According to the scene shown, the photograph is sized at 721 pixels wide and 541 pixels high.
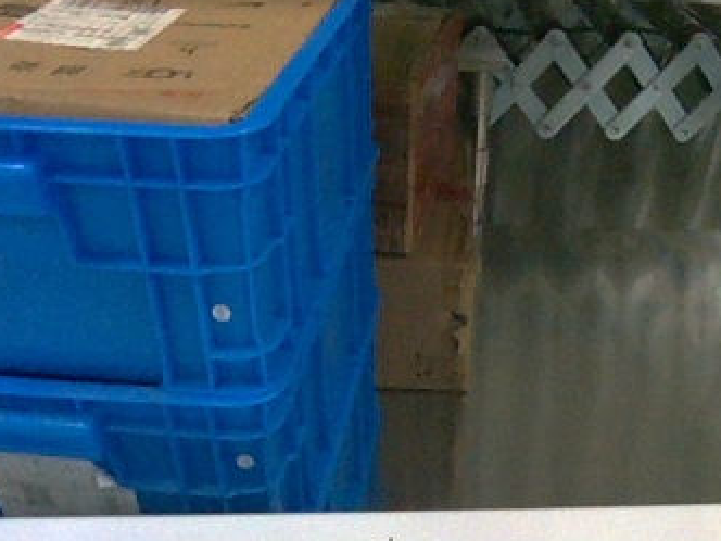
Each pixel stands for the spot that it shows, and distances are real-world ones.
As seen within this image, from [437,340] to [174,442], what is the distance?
20.38 inches

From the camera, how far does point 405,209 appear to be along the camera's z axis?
939mm

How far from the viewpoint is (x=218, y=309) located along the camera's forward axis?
19.53 inches

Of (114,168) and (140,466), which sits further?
(140,466)

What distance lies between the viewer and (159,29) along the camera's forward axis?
644 millimetres

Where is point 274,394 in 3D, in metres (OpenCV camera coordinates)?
(-0.050, 0.074, 0.514)

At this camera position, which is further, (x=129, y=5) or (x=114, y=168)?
(x=129, y=5)

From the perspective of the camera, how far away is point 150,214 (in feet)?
1.541

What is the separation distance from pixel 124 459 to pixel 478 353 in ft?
2.135

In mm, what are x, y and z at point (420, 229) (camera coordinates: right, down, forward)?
(68, -45, 1001)

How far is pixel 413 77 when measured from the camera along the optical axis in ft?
2.940

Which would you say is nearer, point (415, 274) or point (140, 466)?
point (140, 466)

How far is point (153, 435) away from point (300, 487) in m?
0.115

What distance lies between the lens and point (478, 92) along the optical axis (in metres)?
1.333

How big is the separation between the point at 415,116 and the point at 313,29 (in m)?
0.274

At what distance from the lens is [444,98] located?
42.48 inches

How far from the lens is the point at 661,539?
47.2 centimetres

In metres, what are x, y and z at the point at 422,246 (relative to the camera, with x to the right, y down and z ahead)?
(0.069, -0.025, 0.987)

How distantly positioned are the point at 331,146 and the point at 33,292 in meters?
0.232

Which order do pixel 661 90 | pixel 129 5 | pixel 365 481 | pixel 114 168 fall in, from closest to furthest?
pixel 114 168 < pixel 129 5 < pixel 365 481 < pixel 661 90

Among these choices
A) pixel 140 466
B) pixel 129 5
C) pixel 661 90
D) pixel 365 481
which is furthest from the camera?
pixel 661 90

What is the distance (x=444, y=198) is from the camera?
42.72 inches
